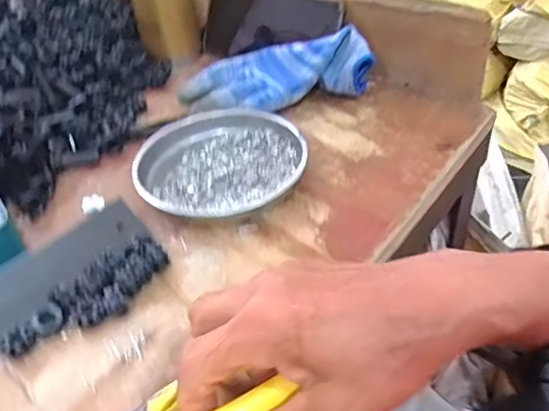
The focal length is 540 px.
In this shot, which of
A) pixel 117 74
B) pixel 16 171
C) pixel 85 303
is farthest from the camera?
pixel 117 74

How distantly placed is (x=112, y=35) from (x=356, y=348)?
18.85 inches

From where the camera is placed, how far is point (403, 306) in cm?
20.9

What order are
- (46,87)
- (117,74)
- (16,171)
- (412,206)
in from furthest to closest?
(117,74) → (46,87) → (16,171) → (412,206)

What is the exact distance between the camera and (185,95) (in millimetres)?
500

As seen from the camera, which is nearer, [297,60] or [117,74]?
[297,60]

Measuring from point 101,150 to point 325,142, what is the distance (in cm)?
18.6

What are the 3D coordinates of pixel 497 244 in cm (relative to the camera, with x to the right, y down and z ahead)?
(21.8, 3.8, 52.4)

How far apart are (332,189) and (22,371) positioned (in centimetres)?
23.5

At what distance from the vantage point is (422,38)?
472 millimetres

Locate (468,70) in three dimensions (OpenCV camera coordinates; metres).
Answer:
(0.167, -0.116, 0.462)

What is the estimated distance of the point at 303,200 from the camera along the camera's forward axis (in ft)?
1.296

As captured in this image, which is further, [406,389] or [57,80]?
[57,80]

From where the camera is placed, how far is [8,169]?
426 millimetres

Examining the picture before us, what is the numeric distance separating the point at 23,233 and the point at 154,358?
16.0cm

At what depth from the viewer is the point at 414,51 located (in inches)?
19.15

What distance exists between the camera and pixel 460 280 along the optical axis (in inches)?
8.58

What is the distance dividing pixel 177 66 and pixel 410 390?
45.8 centimetres

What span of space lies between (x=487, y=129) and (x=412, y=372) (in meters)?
0.309

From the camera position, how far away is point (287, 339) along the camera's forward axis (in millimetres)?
209

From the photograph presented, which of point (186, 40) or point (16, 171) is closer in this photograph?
point (16, 171)

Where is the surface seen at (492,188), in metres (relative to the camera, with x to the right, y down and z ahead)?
(0.257, -0.020, 0.633)

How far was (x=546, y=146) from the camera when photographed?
2.122ft
